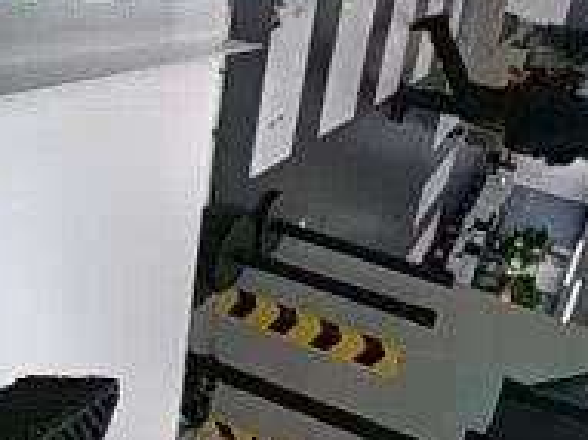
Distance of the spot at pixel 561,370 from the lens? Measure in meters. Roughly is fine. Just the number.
2.7
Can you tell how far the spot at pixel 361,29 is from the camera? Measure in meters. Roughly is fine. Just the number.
3.5
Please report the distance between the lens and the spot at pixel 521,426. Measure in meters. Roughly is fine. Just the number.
1.8
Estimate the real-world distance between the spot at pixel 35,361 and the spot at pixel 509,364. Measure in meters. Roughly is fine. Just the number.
2.5
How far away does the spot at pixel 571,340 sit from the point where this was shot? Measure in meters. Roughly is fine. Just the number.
2.9
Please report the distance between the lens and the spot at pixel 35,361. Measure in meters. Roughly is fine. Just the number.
0.6
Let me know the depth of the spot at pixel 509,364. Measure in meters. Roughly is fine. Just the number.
2.7
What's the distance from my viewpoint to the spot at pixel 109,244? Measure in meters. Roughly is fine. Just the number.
0.6
